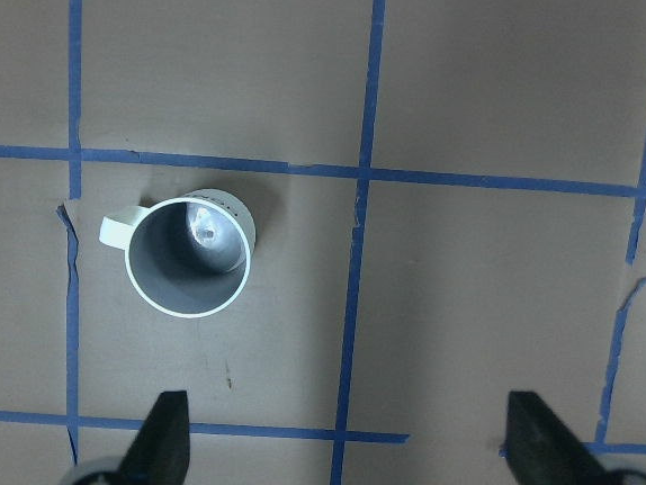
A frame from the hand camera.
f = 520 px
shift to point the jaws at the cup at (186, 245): left by 11.4 centimetres, then up by 0.1 centimetres
